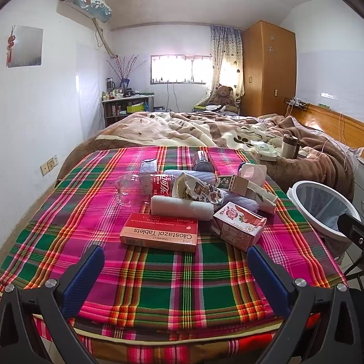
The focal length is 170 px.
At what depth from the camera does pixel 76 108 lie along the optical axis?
1.503 metres

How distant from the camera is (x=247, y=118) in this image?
173.0 cm

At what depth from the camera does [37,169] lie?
101.8cm

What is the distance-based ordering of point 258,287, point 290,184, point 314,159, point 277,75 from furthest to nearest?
point 277,75
point 314,159
point 290,184
point 258,287

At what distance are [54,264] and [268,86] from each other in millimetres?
2465

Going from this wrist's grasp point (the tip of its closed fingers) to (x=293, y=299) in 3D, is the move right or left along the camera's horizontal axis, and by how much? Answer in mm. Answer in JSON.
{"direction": "right", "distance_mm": 56}

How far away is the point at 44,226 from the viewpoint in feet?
0.806

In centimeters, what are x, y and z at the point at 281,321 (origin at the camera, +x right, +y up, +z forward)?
(11.8, -15.7, 12.4)

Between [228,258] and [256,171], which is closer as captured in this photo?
[228,258]

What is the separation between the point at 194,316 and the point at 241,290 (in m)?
0.066

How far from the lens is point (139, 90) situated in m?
2.480

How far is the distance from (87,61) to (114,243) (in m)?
2.296

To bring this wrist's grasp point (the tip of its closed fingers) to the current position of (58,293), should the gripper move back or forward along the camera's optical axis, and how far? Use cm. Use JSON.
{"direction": "back", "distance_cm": 7.7}

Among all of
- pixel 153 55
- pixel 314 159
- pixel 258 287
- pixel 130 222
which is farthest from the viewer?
pixel 153 55

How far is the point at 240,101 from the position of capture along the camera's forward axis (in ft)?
8.270

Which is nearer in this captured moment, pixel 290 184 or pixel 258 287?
pixel 258 287

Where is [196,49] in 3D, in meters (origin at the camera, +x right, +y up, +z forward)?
(0.257, 2.163, 2.177)

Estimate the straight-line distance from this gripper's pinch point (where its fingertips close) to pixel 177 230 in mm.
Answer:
117

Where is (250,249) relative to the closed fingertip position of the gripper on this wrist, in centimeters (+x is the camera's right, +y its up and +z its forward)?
(4.9, 0.2, -2.6)

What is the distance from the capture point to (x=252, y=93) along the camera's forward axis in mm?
2084

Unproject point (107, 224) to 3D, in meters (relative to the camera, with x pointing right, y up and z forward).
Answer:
(-0.129, -0.073, 0.272)

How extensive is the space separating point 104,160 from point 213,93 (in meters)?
2.450

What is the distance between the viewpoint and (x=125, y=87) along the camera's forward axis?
235.0 cm

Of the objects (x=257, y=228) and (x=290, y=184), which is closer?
(x=257, y=228)

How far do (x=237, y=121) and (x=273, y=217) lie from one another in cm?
152.5

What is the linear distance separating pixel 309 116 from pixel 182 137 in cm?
167.1

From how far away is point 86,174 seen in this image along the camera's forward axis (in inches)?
16.67
